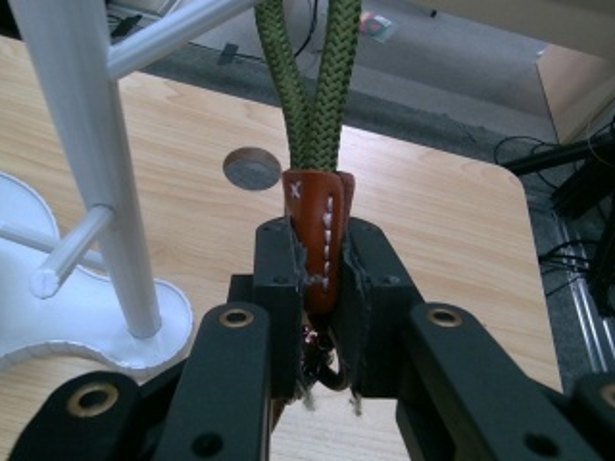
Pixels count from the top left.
Estimate, in the real 3D scene, the distance from point 368,79 to point 202,306. Give it in cm.
145.6 centimetres.
Between point 277,146 and point 323,267, how far is it, in cm?
29.1 centimetres.
Is the separation between point 323,267 and the camera under 6 centimetres?
No.
Point 556,304 is it farther from camera than point 368,79?
No.
How much distance lies between point 491,137 and point 556,304, point to point, in cm?
63.3 centimetres.
What's the depth of point 202,306 in this frame, in cm?
27.3 centimetres.
Tell me how far into the scene point 354,118 sits, measured from the camera. Give it in cm.
141.8 centimetres.
Depth comparison between point 277,146 and point 491,137: which is farther?
Point 491,137.
